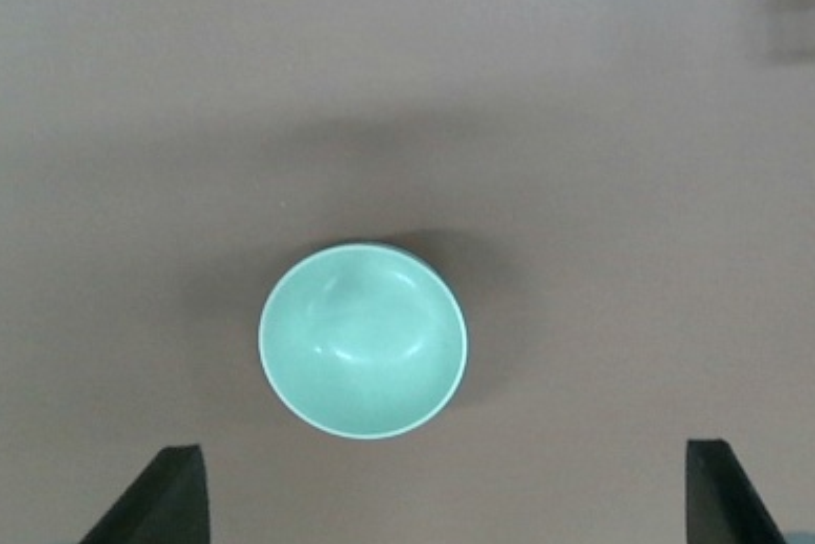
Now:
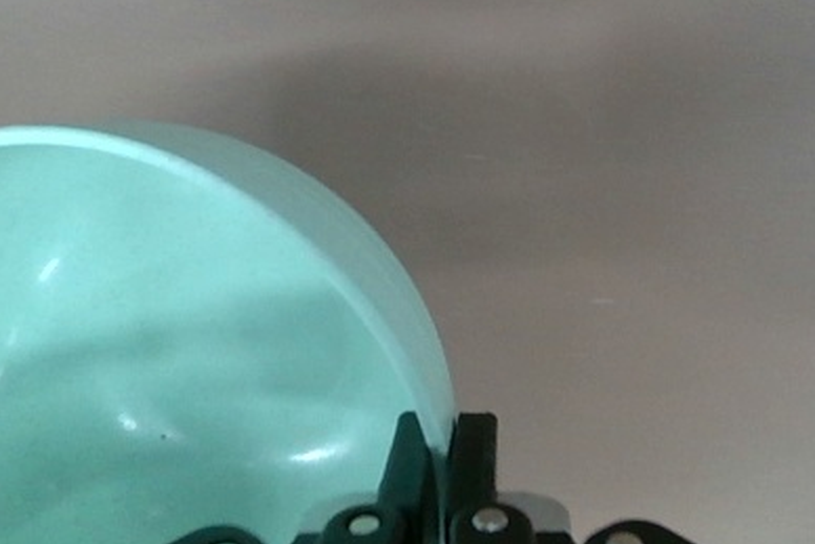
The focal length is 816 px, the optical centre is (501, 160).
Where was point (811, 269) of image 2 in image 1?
[482, 266]
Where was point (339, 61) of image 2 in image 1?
[216, 138]
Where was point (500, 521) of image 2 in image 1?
on the gripper
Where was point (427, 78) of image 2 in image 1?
[268, 150]
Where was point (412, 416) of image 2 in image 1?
on the gripper
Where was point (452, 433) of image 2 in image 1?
on the gripper
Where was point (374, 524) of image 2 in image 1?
on the gripper
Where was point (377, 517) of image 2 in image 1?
on the gripper
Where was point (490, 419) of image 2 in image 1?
on the gripper
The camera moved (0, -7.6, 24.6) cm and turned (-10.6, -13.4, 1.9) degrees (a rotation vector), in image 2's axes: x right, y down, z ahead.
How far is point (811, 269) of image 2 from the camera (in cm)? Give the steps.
Match in image 1: (482, 266)
Lens distortion: small
With the camera's turn undone = (482, 266) rotated by (10.6, 13.4, -1.9) degrees = (676, 112)
Shift in y = 112 - 269 = -157 px
Pixels from centre = 112 - 160 = -48 px
Depth = (focal length · move down - pixels from centre · move ahead) / shift = (816 · (-7.6) - (-48) · 24.6) / (-157) = (-6201.6 - (-1180.8)) / (-157) = -5020.8 / (-157) = 32.0 cm
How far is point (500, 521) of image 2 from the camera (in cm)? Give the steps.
Match in image 1: it moves with the camera, so can't triangulate
Estimated depth ≈ 11.6 cm
